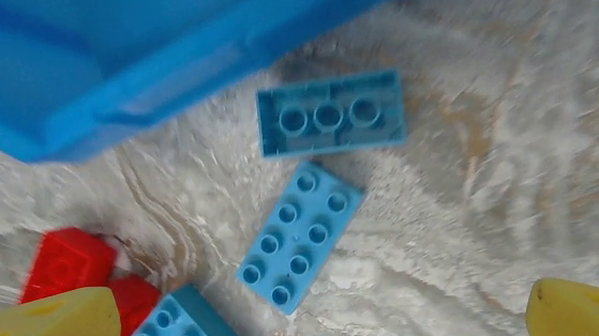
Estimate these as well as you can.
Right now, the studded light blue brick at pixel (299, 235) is 9.5 centimeters from the gripper tips.
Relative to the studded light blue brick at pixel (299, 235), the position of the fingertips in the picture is lower.
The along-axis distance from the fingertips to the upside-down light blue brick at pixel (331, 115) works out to 10.6 centimeters.
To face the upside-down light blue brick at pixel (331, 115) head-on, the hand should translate 0.5 centimeters right and 0.4 centimeters up.
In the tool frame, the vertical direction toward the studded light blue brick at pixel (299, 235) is down.
